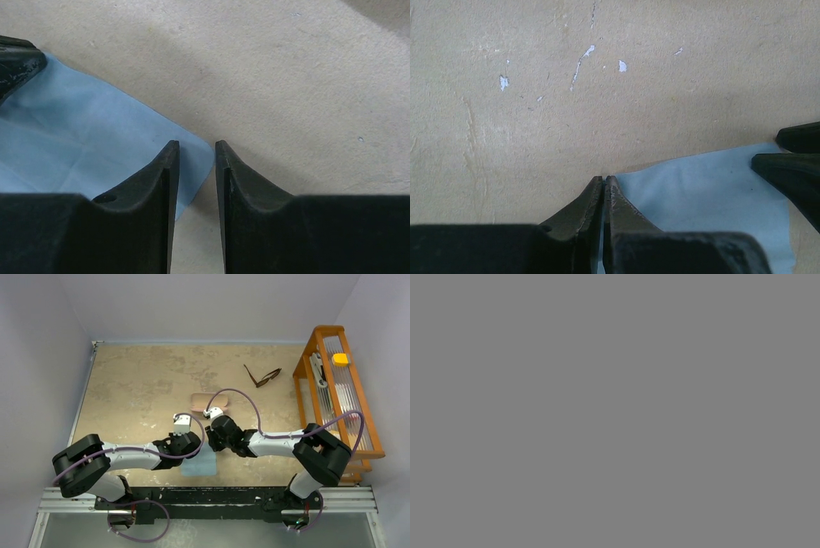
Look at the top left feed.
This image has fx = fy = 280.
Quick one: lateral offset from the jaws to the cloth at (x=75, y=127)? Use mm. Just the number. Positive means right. -72
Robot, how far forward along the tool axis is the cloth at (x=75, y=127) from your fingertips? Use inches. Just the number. 0.6
